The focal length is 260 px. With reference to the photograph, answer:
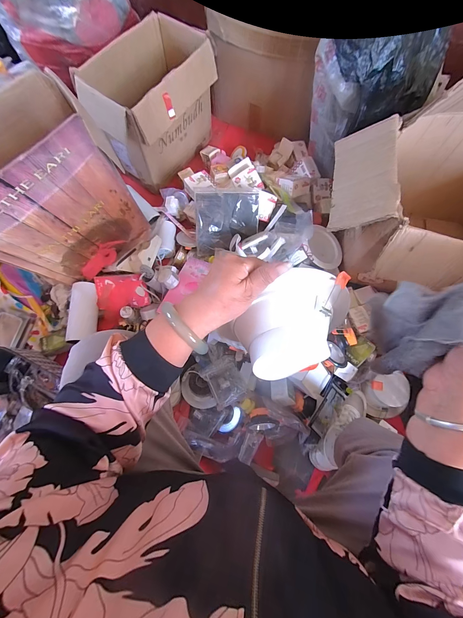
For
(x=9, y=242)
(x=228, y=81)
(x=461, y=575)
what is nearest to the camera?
(x=461, y=575)

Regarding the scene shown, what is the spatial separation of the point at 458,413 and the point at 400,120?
2.345 feet

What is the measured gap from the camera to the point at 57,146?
412mm

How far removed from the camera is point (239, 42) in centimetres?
76.9

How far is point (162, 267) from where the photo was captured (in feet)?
2.640

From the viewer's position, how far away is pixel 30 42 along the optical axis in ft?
2.805

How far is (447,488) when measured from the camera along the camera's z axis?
244mm

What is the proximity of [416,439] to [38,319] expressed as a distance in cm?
93.7

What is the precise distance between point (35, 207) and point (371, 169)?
719 millimetres

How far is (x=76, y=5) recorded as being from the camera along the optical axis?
2.584 feet

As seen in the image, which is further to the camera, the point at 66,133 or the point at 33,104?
the point at 33,104

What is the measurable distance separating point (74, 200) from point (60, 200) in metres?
0.033

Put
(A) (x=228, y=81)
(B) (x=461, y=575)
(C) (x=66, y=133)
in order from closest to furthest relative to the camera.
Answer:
1. (B) (x=461, y=575)
2. (C) (x=66, y=133)
3. (A) (x=228, y=81)

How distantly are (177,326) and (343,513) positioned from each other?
35.4cm

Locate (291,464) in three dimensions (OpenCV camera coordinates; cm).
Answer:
(17.2, 44.6, 74.0)

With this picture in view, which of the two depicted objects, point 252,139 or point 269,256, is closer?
point 269,256

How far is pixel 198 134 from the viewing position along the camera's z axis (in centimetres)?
97.3

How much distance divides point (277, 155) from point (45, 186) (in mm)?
800

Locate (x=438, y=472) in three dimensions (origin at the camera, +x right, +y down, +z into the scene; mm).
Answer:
(202, 159, 252)

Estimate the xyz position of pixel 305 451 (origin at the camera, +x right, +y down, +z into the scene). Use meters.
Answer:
(0.213, 0.412, 0.746)

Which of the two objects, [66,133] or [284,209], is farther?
[284,209]

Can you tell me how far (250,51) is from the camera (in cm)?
77.4

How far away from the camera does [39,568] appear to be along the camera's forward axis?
16.2 centimetres
